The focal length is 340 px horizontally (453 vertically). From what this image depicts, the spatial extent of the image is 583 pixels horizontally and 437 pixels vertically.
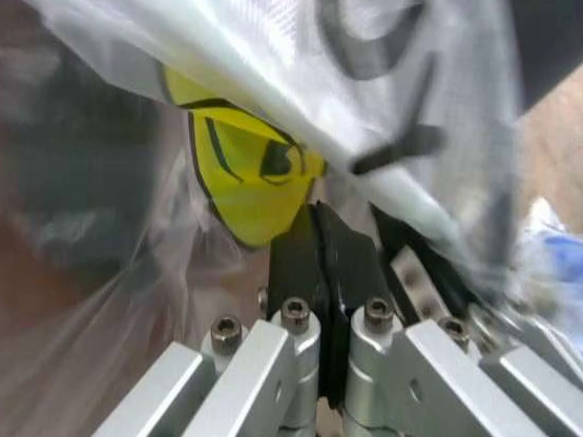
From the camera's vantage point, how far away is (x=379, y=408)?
0.300ft

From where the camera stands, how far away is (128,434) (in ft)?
0.200

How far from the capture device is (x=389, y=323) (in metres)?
0.089

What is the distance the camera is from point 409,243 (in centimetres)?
15.1

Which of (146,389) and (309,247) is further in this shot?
(309,247)

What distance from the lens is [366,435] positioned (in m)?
0.096

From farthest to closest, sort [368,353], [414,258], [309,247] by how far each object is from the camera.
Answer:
1. [414,258]
2. [309,247]
3. [368,353]

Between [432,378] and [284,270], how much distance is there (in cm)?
5.1

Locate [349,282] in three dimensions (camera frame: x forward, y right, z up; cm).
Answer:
(10.1, 1.7, -1.4)

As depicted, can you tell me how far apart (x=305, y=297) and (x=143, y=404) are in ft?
0.153

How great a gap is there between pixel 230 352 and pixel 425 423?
0.153ft

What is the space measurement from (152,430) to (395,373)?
0.054 meters

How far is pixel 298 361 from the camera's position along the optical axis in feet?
0.281

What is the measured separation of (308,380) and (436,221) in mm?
61

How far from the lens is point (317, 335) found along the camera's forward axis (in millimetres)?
88

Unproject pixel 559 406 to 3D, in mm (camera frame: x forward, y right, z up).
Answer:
(65, 51, -27)

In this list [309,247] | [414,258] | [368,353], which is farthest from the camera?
[414,258]

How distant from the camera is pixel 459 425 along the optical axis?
0.064 metres

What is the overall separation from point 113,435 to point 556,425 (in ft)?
0.269

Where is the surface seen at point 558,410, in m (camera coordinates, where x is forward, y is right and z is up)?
(0.064, 0.050, -0.027)

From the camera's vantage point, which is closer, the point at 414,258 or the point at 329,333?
the point at 329,333

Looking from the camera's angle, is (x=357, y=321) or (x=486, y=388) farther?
(x=357, y=321)

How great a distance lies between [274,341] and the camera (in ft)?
0.253
